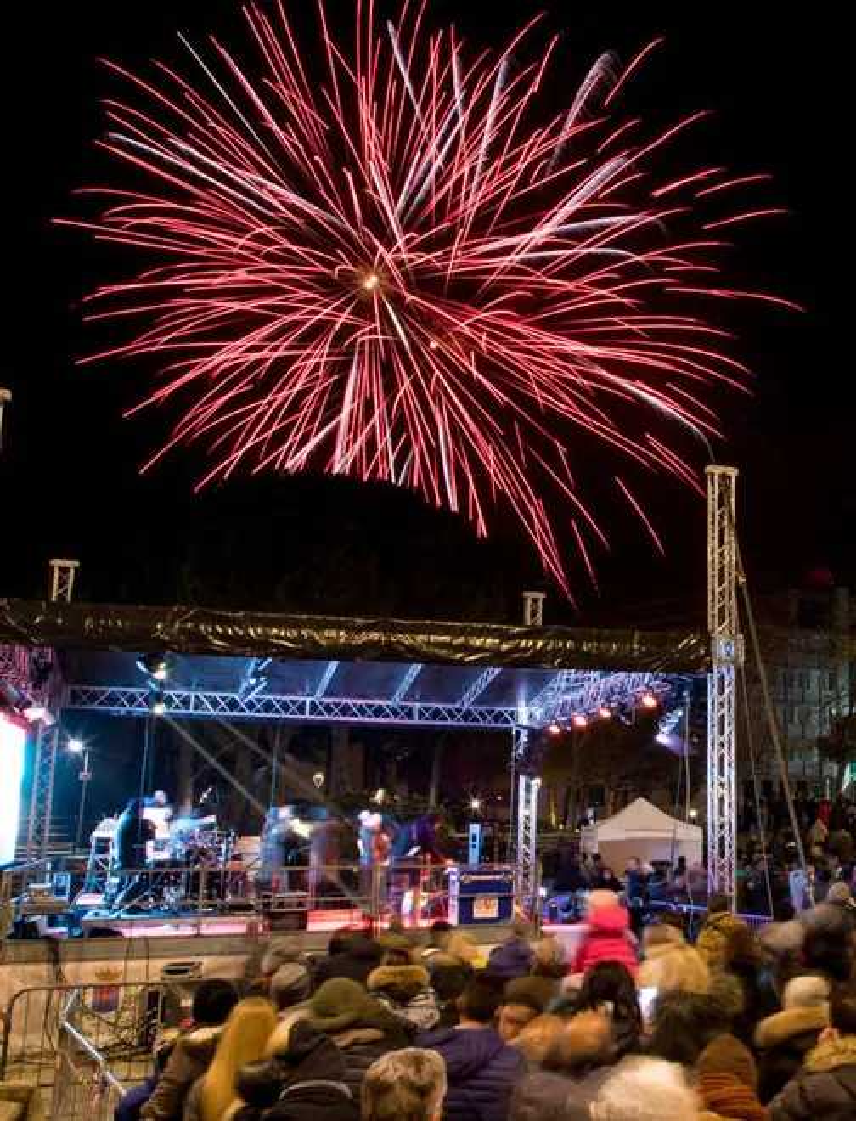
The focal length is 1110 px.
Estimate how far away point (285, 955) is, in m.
6.055
